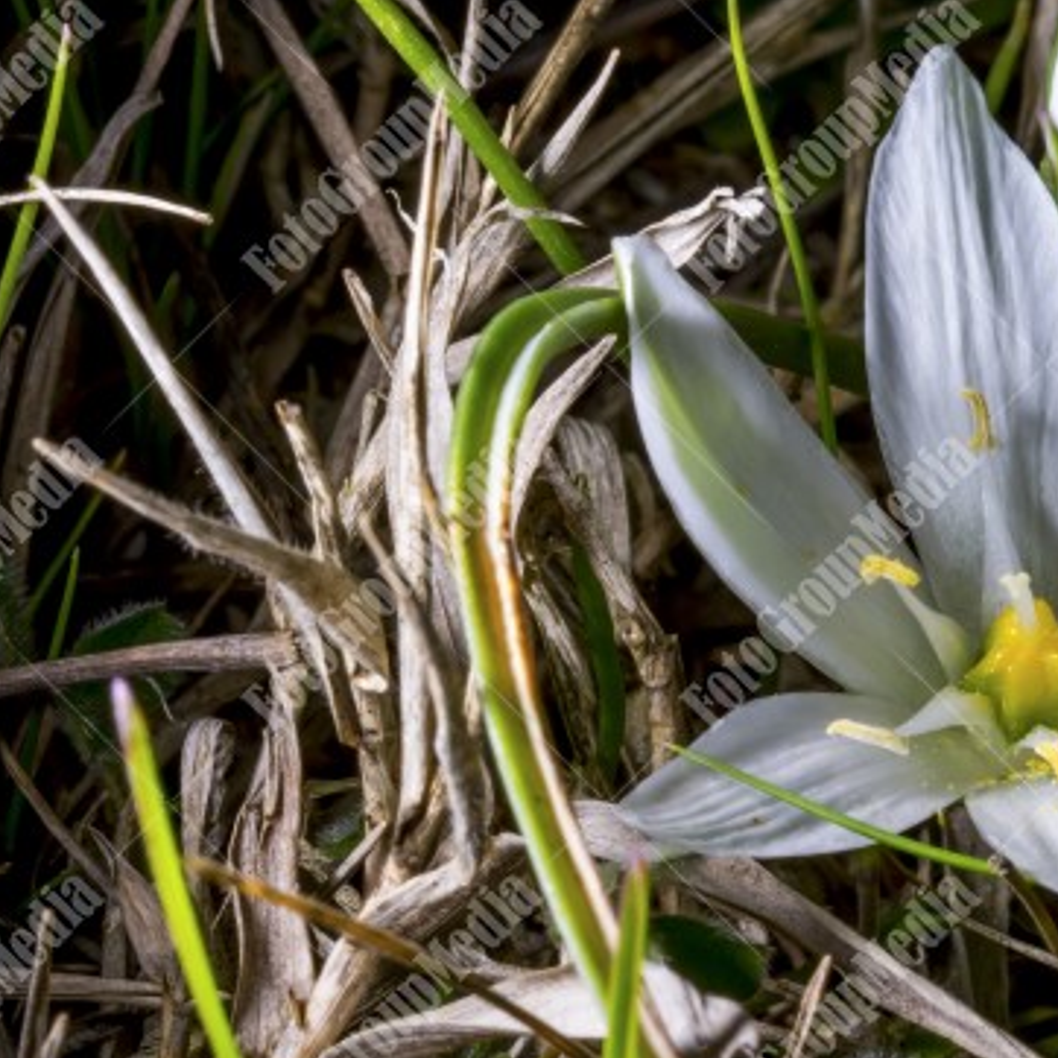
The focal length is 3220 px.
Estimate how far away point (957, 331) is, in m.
0.118
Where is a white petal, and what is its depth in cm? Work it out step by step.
Pixel: (980, 340)
Opposite edges: (939, 48), (986, 621)
Apparent size = sqrt((986 - 939)^2 + (621 - 48)^2) = 575 px
Physical size: about 2.1 cm
Distance from the camera = focal length * physical size / apparent size = 3220 * 2.1 / 575 = 11.8 cm
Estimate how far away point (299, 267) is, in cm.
14.3
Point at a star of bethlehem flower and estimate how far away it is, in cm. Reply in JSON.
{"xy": [1012, 568], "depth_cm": 12.0}
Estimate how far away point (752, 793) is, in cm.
10.8
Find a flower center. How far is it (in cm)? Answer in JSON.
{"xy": [1030, 664], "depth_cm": 11.8}
